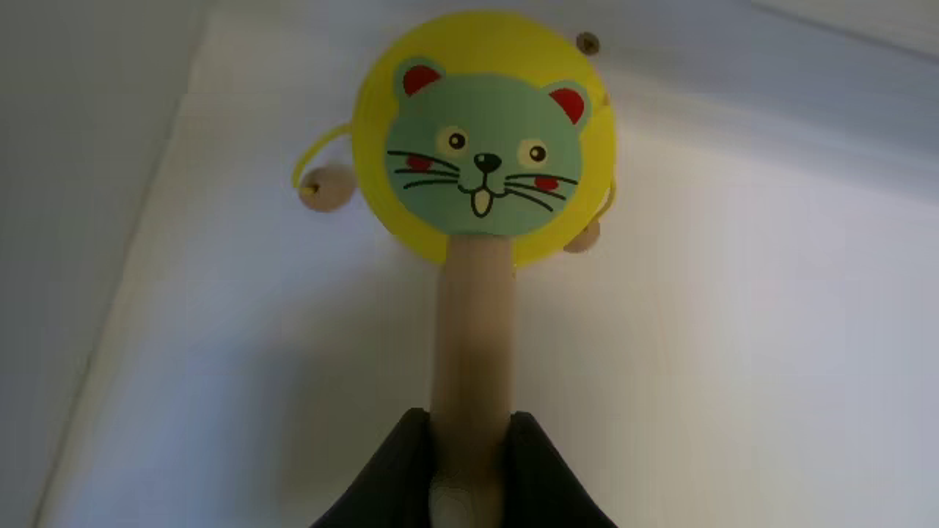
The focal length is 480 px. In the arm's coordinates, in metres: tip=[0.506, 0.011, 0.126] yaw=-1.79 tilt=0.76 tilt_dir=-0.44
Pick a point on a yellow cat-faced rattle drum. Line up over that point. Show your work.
Yellow cat-faced rattle drum: at (480, 126)
Going straight down, the gripper lands at: (468, 415)
Gap right in the picture ≈ -0.003 m
Gap up in the picture ≈ 0.055 m
Picture right, in the arm's axes = (cos(yaw), sin(yaw)) = (cos(-1.79), sin(-1.79)) = (-0.217, -0.976)
Picture up, in the arm's axes = (-sin(yaw), cos(yaw)) = (0.976, -0.217)
Move = gap right × picture right + gap up × picture up = -0.003 × (-0.217, -0.976) + 0.055 × (0.976, -0.217) = (0.054, -0.009) m
New position = tip + move = (0.506, 0.011) + (0.054, -0.009) = (0.560, 0.002) m
Length of the move = √(0.054² + (-0.009)²) = 0.055 m
Lined up before the move (within 0.02 m)? 0.055 ≥ 0.02, so no
